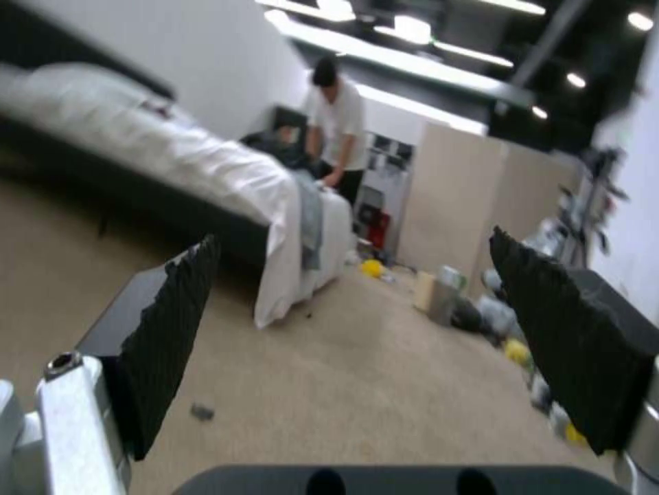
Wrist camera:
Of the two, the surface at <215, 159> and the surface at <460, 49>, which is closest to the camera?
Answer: surface at <215, 159>
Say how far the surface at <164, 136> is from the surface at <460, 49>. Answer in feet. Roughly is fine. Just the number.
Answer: 23
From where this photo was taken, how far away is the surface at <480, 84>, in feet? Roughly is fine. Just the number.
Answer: 22
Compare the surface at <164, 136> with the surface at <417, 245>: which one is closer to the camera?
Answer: surface at <164, 136>
